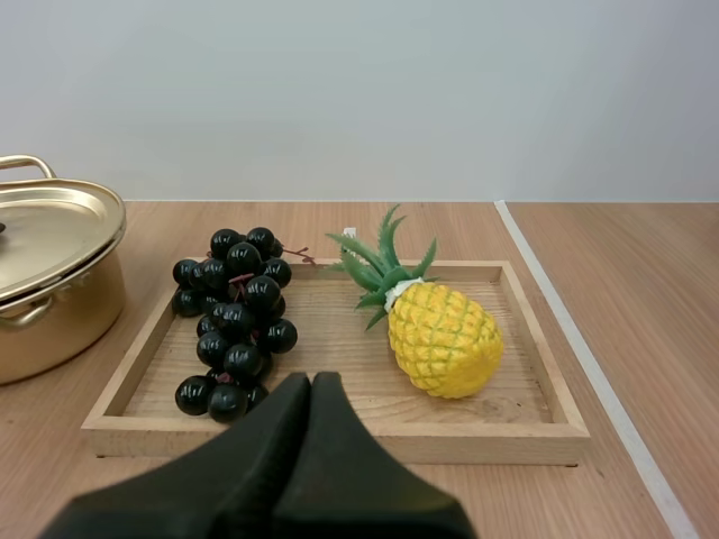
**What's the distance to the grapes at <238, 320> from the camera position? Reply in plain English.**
I'd estimate 9.8 in.

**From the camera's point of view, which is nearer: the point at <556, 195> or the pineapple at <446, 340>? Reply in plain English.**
The pineapple at <446, 340> is closer to the camera.

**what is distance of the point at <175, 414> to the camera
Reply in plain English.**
Its depth is about 9.8 in.

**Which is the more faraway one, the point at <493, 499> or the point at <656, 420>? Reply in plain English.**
The point at <656, 420> is further.

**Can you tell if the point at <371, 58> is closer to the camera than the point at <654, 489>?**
nope

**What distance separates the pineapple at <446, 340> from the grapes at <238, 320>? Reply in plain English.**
roughly 4.6 in

